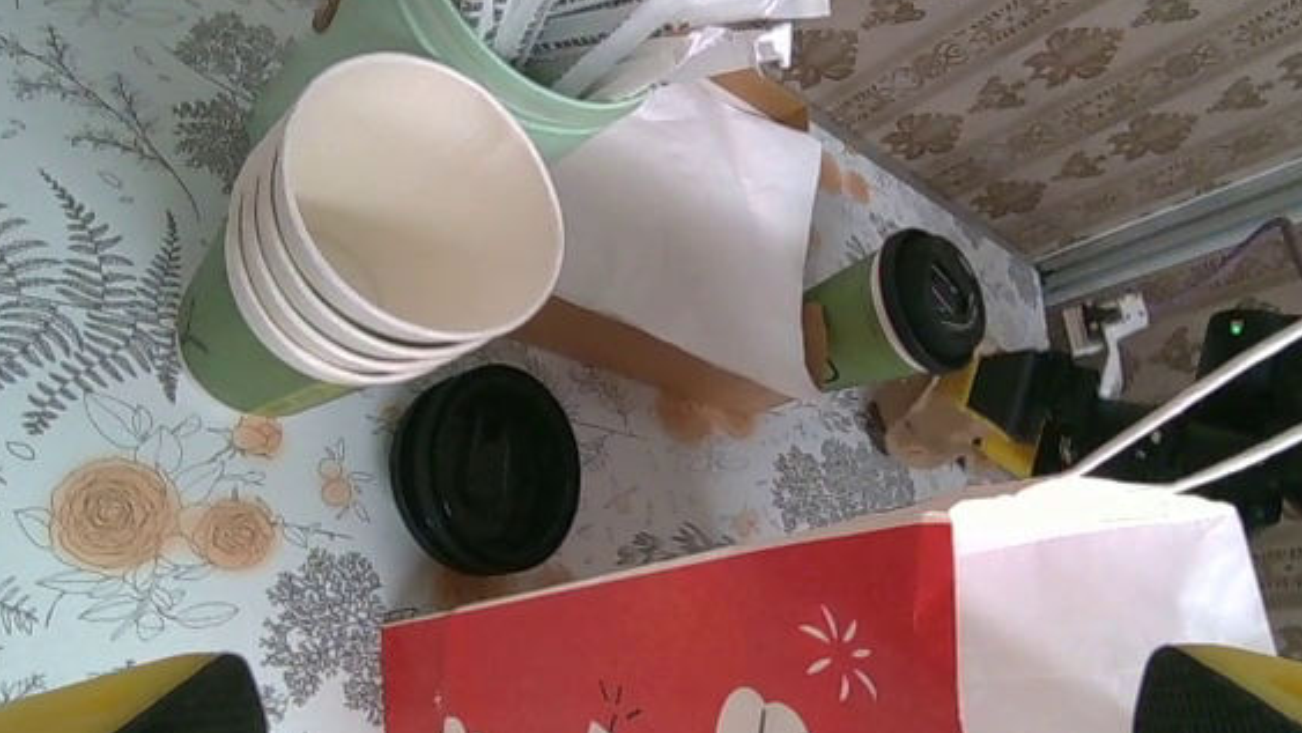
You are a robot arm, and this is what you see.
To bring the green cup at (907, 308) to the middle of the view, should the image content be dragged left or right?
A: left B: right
A
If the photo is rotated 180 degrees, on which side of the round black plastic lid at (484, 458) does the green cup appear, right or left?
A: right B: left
B
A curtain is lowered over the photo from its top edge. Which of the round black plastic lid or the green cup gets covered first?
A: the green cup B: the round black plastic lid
A
